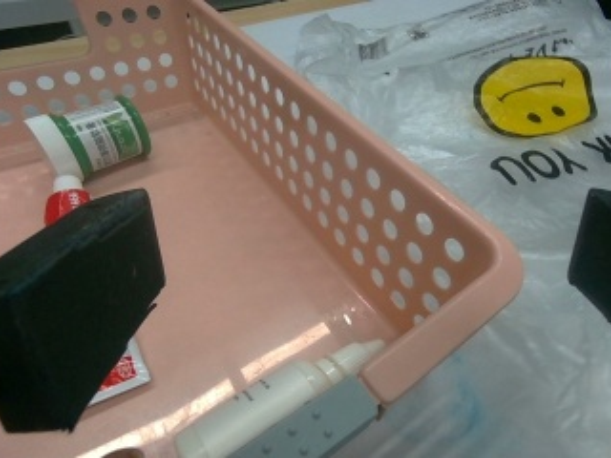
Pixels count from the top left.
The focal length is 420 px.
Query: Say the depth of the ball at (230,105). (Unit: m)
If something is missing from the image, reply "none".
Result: none
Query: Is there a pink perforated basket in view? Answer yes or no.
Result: Yes
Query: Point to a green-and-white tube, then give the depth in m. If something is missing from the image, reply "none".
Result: (92,138), 0.246 meters
